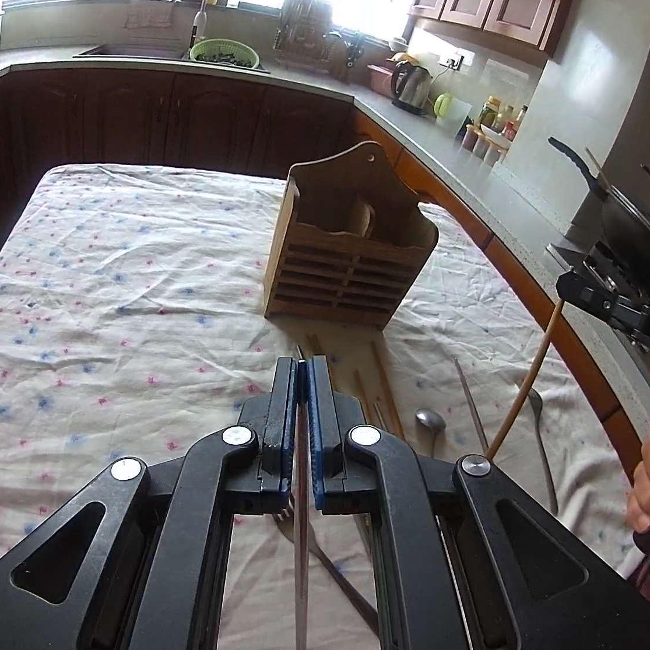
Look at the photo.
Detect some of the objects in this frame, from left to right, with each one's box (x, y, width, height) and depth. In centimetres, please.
1. green plastic basket: [189, 39, 70, 30], 134.7 cm
2. wooden utensil holder: [264, 142, 174, 187], 31.9 cm
3. electric kettle: [391, 61, 40, 54], 138.2 cm
4. metal spoon: [415, 409, 32, 49], 31.7 cm
5. seasoning bottle: [461, 122, 17, 30], 116.5 cm
6. seasoning bottle: [478, 96, 23, 32], 122.4 cm

